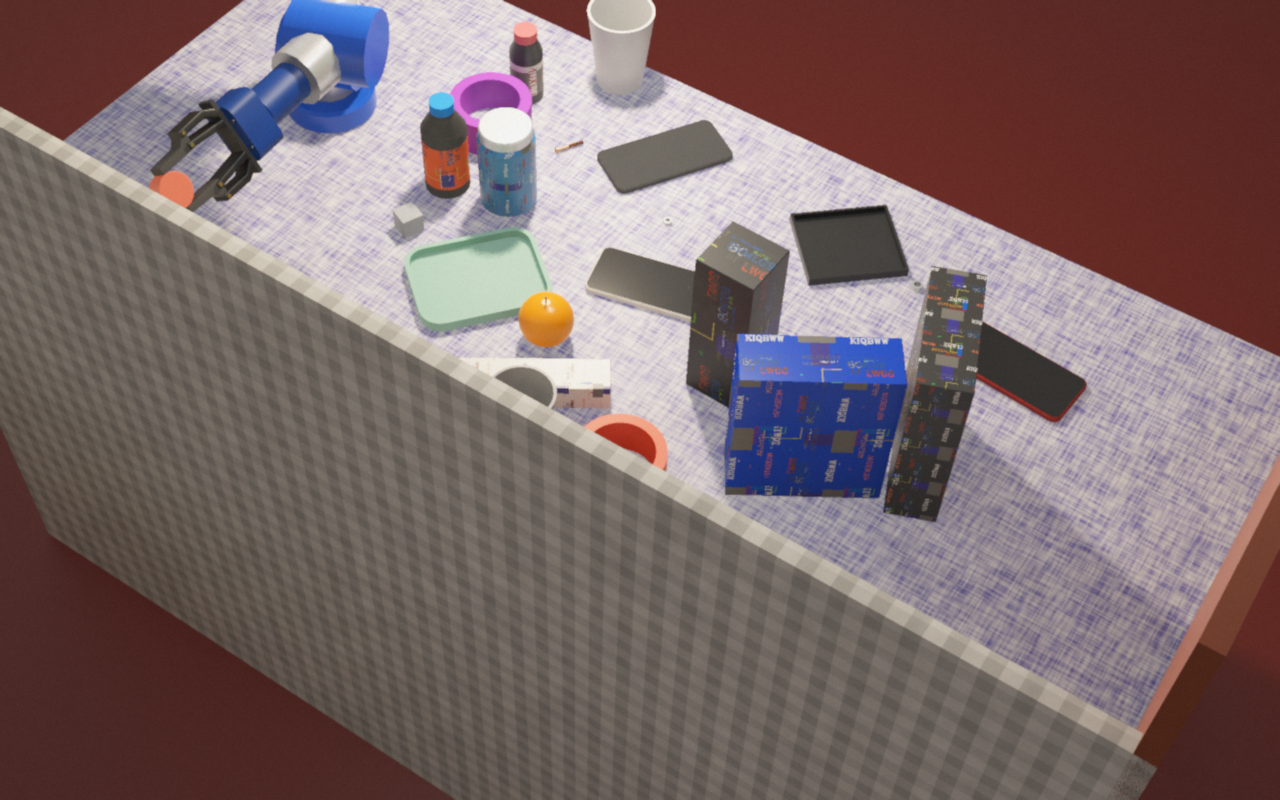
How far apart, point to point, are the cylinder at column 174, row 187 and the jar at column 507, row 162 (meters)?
About 0.42 m
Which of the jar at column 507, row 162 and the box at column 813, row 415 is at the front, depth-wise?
The box
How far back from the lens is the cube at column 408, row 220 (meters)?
About 1.99 m
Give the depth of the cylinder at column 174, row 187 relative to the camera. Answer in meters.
About 1.70 m
